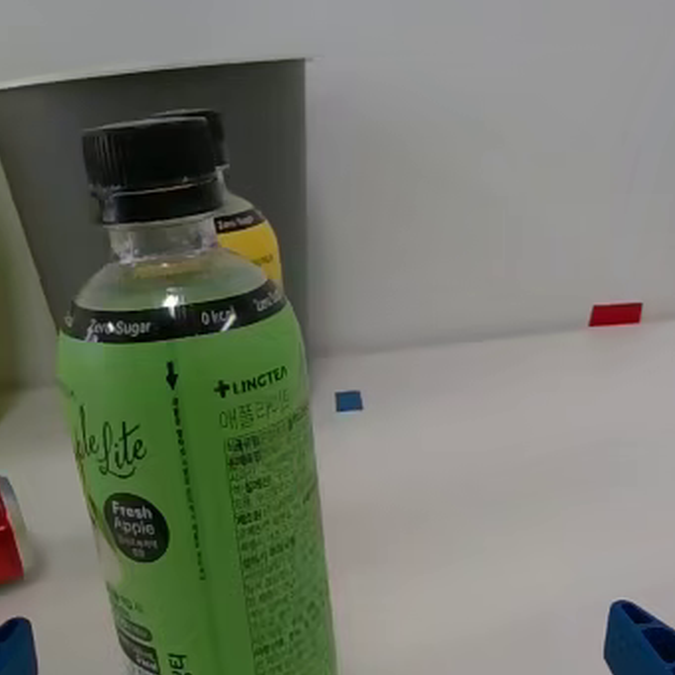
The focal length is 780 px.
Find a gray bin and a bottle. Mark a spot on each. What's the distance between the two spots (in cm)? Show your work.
Gray bin: at (36, 135), depth ≈ 41.0 cm
Bottle: at (187, 394), depth ≈ 17.1 cm
Gap in the image plane ≈ 18.7 cm
Depth gap = 41.0 - 17.1 = 23.9 cm
Distance = √(gap in the image plane² + depth gap²) = √(18.7² + 23.9²) = 30.3 cm
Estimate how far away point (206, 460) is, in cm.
17.7
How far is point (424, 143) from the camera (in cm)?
58.4
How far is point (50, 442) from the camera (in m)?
0.537
